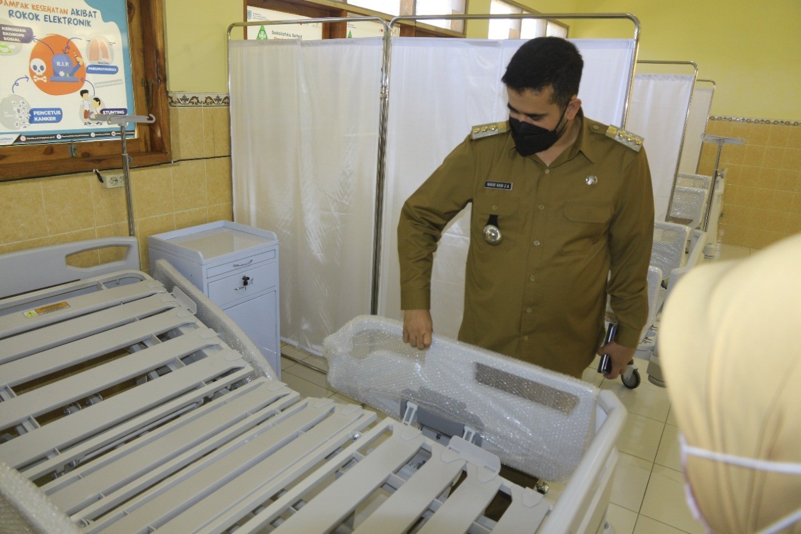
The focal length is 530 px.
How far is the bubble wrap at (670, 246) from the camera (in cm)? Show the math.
Endpoints: (672, 222), (665, 278)
Actual size ≈ 36.5 cm
Apparent size = √((672 − 665)² + (278 − 222)²) = 56 px
Depth = focal length × actual size ÷ apparent size = 530 × 36.5 ÷ 56 = 345.4 cm
